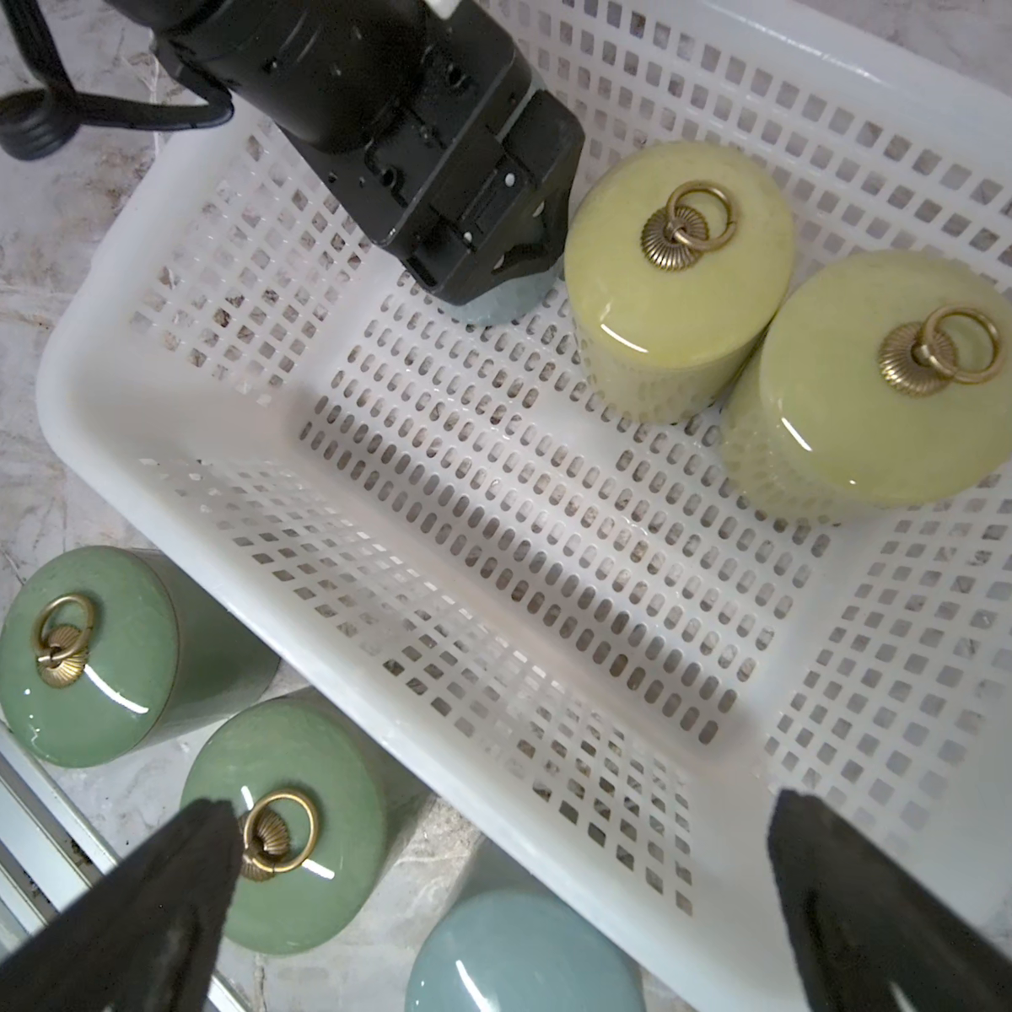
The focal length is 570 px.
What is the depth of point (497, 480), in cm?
29.1
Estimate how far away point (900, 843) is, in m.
0.168
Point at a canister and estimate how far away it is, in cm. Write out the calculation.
Location: (680, 247)
Opposite edges: (576, 217), (762, 333)
Span in the image = √((762 − 576)² + (333 − 217)²) = 219 px
Real span ≈ 7.5 cm
Depth = focal length × real span / span in the image = 570 × 7.5 / 219 = 19.5 cm
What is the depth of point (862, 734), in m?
0.201
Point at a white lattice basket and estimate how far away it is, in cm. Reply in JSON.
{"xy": [617, 655], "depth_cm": 27.0}
